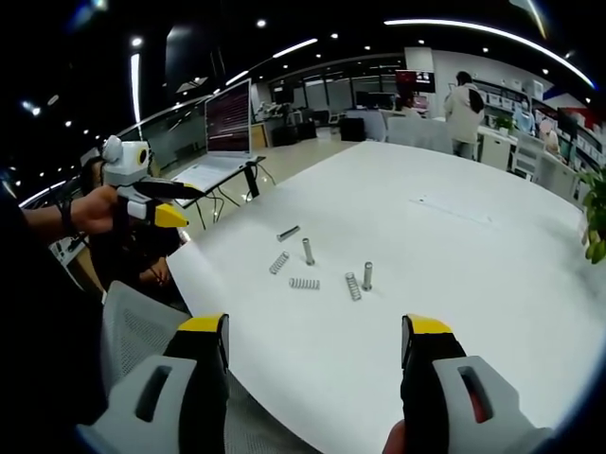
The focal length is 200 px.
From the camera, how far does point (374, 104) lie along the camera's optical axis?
13.860ft

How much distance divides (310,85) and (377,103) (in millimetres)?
1955

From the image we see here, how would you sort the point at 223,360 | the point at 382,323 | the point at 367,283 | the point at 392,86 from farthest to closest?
the point at 392,86
the point at 367,283
the point at 382,323
the point at 223,360

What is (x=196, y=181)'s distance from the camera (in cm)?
51.6

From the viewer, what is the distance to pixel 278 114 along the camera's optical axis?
15.250ft

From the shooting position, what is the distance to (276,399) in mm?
188

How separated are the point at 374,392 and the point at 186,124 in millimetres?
6366

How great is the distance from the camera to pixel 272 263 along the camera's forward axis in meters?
0.40

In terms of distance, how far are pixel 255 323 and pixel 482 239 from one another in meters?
0.51

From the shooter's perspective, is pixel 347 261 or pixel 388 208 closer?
pixel 347 261

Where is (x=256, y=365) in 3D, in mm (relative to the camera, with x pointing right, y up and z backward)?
(-78, -192, -232)

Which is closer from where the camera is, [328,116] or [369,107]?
[369,107]

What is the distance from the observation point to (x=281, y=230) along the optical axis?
49.0cm

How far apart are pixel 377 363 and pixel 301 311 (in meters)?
0.14

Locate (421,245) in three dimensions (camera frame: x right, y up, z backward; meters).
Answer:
(0.229, -0.029, -0.368)

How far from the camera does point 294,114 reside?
183.85 inches

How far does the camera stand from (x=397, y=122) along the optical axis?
1.06m

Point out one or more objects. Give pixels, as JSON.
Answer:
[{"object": "office chair", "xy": [143, 322]}]
